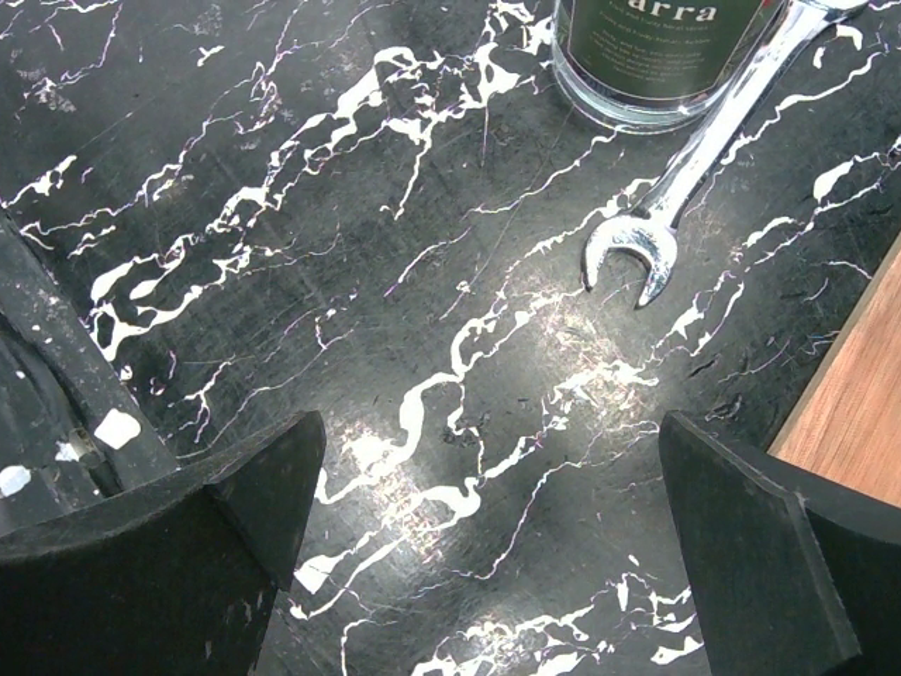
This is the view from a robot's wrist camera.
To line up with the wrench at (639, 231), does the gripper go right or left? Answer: Right
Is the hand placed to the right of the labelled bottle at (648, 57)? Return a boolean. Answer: False
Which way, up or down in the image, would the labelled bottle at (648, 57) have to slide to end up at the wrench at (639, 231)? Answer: Down
